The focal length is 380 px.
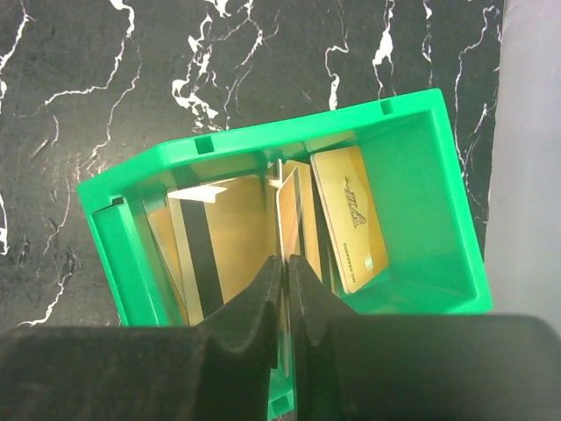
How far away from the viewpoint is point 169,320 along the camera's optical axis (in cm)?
18.2

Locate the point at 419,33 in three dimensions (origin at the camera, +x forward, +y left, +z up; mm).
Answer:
(288, -106, 135)

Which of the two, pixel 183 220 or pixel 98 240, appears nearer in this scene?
pixel 98 240

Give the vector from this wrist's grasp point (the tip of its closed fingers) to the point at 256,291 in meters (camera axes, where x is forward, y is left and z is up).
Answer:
(-0.047, 0.002, -0.003)

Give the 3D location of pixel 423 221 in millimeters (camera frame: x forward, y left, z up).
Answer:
(210, -80, -6)

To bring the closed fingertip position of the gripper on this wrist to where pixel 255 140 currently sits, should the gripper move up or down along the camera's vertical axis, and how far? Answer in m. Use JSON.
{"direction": "up", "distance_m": 0.047}

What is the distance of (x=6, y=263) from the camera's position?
0.649 feet

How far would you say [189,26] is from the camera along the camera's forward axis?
0.233 m

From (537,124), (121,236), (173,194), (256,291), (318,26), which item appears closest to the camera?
(256,291)

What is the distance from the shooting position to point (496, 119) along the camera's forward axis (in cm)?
30.9

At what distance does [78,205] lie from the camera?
0.688ft

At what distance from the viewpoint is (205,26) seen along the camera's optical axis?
9.29 inches

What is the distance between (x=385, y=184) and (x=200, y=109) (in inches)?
4.77

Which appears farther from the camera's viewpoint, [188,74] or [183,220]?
[188,74]

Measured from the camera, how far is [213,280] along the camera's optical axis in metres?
0.206

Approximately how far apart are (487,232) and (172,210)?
0.246 meters

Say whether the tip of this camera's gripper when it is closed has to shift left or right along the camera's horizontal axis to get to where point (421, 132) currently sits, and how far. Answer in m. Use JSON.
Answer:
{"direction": "right", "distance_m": 0.077}

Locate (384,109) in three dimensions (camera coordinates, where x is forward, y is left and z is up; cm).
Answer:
(17.7, -4.9, 4.7)

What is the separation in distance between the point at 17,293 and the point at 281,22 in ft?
0.734

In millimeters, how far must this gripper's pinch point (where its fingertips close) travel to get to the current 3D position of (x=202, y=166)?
49

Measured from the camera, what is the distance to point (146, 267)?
0.174 m

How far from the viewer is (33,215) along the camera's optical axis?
0.203m

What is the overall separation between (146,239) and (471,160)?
25.0 centimetres

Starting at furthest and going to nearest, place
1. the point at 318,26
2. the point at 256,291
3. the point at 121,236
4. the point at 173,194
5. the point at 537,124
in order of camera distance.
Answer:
the point at 537,124 → the point at 318,26 → the point at 173,194 → the point at 121,236 → the point at 256,291

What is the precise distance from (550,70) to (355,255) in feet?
0.783

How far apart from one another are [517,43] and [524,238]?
16.7 centimetres

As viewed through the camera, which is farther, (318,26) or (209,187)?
(318,26)
